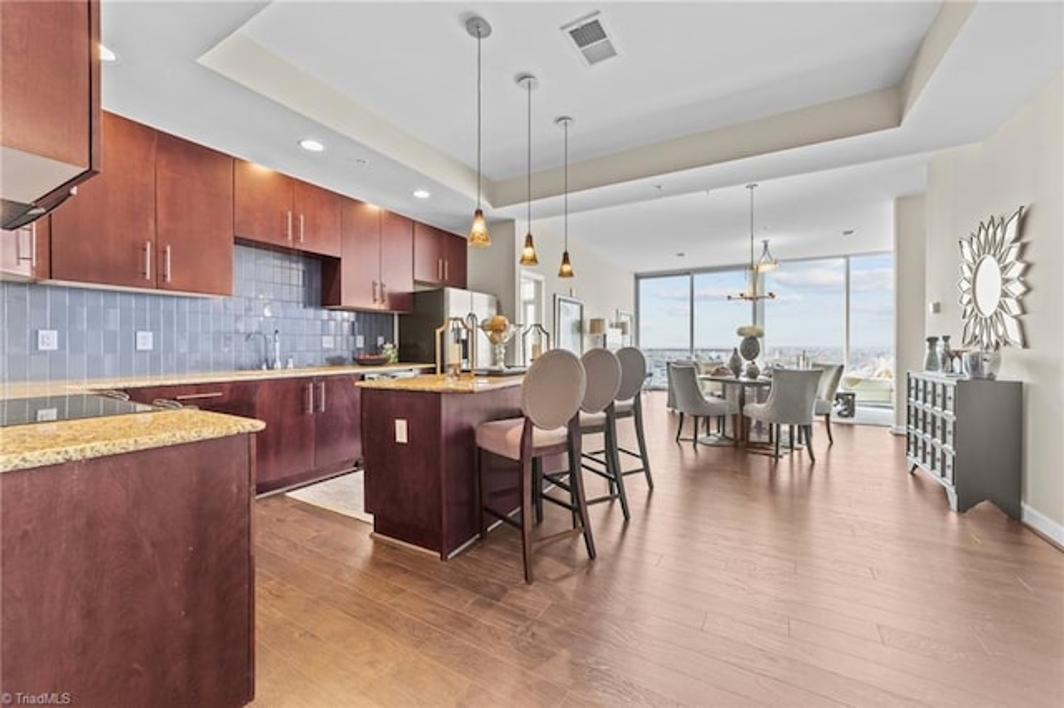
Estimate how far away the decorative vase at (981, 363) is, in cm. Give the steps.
Edges: (962, 361), (1000, 361)
Physical size ≈ 26.1 cm
Size in the image = 1000 − 962 = 38 px
Focal length ≈ 450 px
Distance from the camera = focal length × physical size / size in the image = 450 × 26.1 / 38 = 309.1 cm
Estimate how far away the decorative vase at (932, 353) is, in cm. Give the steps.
Edges: (932, 335), (932, 371)
Physical size ≈ 30.0 cm
Size in the image = 371 − 335 = 36 px
Distance from the camera = focal length × physical size / size in the image = 450 × 30.0 / 36 = 375.0 cm
